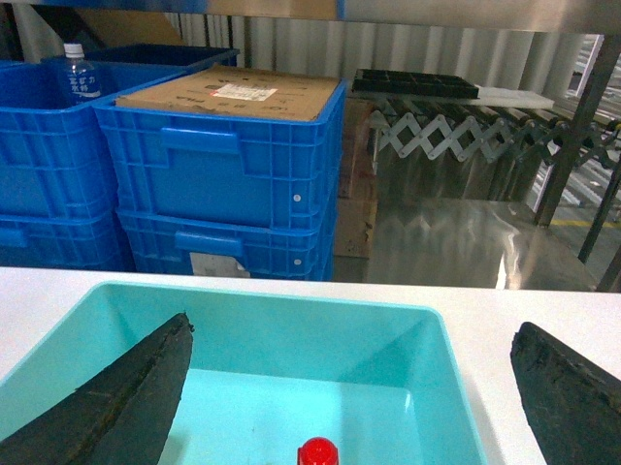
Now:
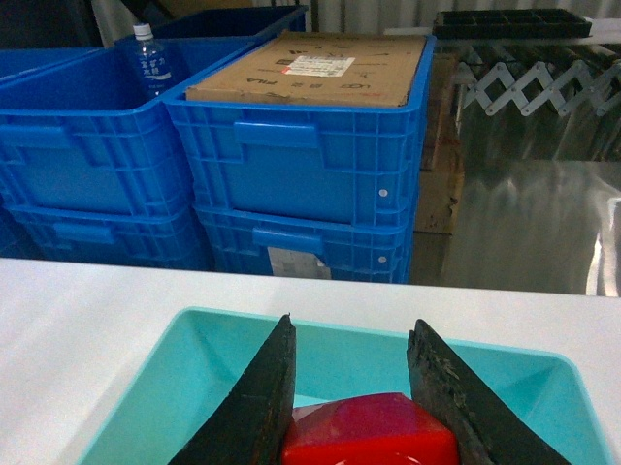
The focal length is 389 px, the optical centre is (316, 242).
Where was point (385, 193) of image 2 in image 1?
[299, 198]
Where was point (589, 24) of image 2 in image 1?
[476, 89]
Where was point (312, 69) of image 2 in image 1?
[238, 94]
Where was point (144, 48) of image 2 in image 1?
[73, 66]
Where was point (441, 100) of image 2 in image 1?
[356, 136]
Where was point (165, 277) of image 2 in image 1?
[81, 277]
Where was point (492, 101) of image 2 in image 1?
[403, 145]
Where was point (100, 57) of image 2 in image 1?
[25, 70]
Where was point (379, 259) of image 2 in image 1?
[295, 261]
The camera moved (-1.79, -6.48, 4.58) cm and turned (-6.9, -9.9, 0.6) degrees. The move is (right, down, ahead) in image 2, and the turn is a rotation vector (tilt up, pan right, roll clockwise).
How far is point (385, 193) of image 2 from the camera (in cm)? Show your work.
Match in image 1: (299, 198)
Lens distortion: small
Corrected for the turn = (299, 198) rotated by (6.9, 9.9, -0.6) degrees = (366, 149)
Parallax in y = 149 − 193 = -44 px
Pixels from centre = 149 − 242 = -93 px
Depth = (focal length × move down − pixels from centre × move ahead) ÷ parallax = (389 × (-6.48) − (-93) × 4.58) ÷ (-44) = (-2520.72 − (-425.94)) ÷ (-44) = -2094.78 ÷ (-44) = 47.6 cm
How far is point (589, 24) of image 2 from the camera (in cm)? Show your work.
Match in image 1: (476, 89)
Lens distortion: small
Corrected for the turn = (476, 89) rotated by (6.9, 9.9, -0.6) degrees = (573, 11)
Parallax in x = 573 − 589 = -16 px
Pixels from centre = 573 − 316 = 257 px
Depth = (focal length × move right − pixels from centre × move ahead) ÷ parallax = (389 × (-1.79) − 257 × 4.58) ÷ (-16) = (-696.31 − 1177.06) ÷ (-16) = -1873.37 ÷ (-16) = 117.1 cm
